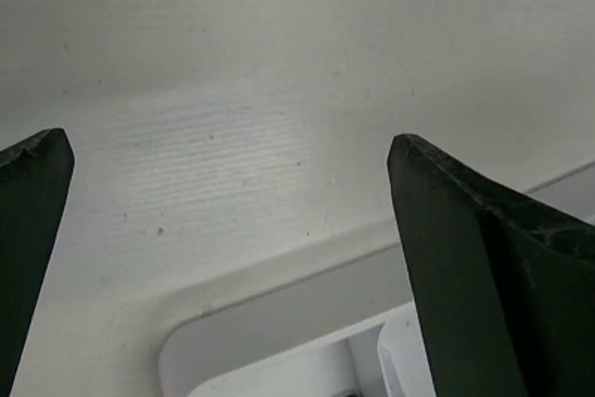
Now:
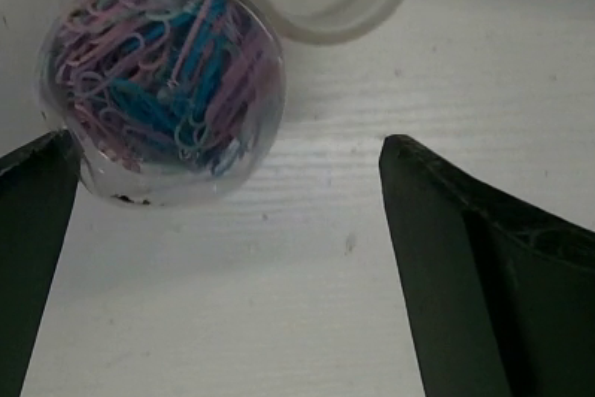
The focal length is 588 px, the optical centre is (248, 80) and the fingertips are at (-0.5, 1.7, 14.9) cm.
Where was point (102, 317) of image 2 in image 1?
[58, 44]
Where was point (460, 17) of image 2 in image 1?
out of view
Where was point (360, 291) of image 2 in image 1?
[283, 21]
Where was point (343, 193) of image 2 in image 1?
out of view
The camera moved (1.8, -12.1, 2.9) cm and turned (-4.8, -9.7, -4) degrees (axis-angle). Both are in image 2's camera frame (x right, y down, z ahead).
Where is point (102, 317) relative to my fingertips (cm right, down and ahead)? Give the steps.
In image 1: (58, 44)
Lens distortion: small
Without the rotation = (58, 44) rotated by (4.8, 9.7, 4) degrees = (166, -13)
Parallax in y = -13 − 317 = -330 px
Pixels from centre = -13 − 80 = -93 px
Depth = (focal length × move down − pixels from centre × move ahead) / parallax = (588 × (-12.1) − (-93) × 2.9) / (-330) = (-7114.8 − (-269.7)) / (-330) = -6845.1 / (-330) = 20.7 cm
Right of the camera = (x − centre x) × depth / focal length = (102 − 248) × 20.7 / 588 = -5.1 cm
Down from the camera = (y − centre y) × depth / focal length = (317 − 80) × 20.7 / 588 = 8.3 cm
From the fingertips = (right, down, depth) − fingertips = (-5.1, 8.3, 20.7) − (-0.5, 1.7, 14.9) = (-4.6, 6.6, 5.8) cm
Between the fingers? no
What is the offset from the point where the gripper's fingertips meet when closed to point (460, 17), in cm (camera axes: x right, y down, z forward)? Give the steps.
In image 1: out of view, so can't triangulate
Depth ≈ 19.2 cm
Right of the camera = (x − centre x) × depth / focal length = (460 − 248) × 19.2 / 588 = 6.9 cm
Down from the camera = (y − centre y) × depth / focal length = (17 − 80) × 19.2 / 588 = -2.1 cm
From the fingertips = (right, down, depth) − fingertips = (6.9, -2.1, 19.2) − (-0.5, 1.7, 14.9) = (7.4, -3.8, 4.3) cm
Between the fingers? no
